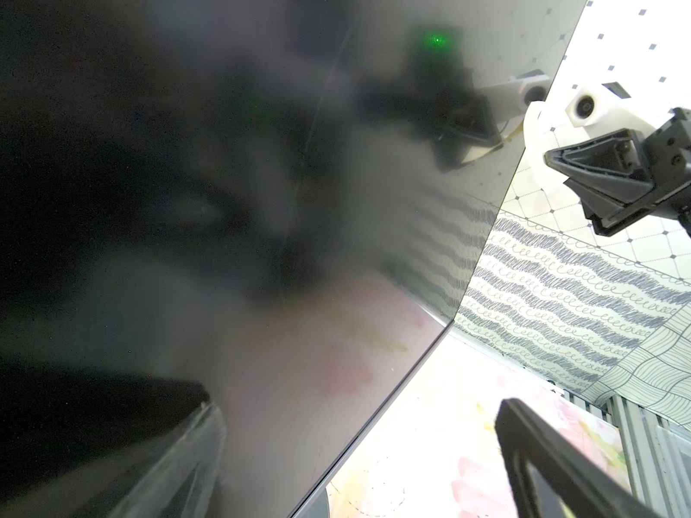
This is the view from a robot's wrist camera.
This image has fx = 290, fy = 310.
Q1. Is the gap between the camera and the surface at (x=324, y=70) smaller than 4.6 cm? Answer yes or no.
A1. no

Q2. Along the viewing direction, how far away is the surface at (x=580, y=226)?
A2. 46.3 cm

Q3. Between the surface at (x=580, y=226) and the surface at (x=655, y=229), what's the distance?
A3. 9.3 cm

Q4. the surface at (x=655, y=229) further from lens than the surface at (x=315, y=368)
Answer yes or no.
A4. yes

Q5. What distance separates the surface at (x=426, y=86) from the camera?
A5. 10.8 cm

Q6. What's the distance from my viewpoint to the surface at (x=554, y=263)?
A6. 51.2 cm

